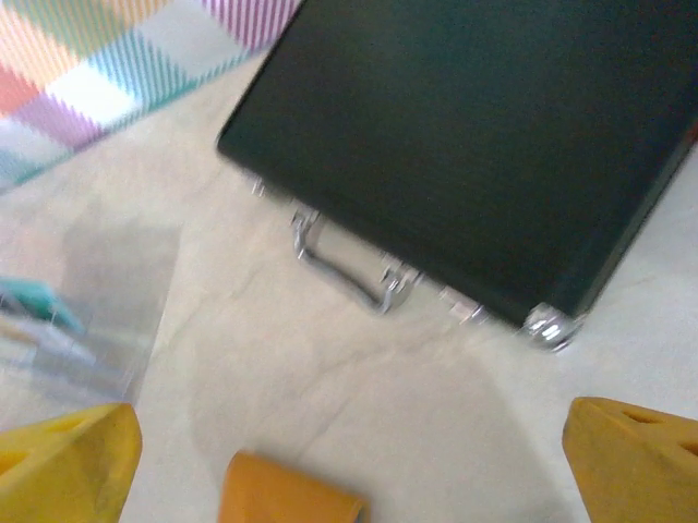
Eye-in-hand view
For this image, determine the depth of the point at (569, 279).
0.192 m
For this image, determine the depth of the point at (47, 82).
0.520 m
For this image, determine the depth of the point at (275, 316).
0.352 m
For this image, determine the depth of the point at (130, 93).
0.542 m
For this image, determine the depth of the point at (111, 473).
0.084 m
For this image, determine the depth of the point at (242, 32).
0.470 m
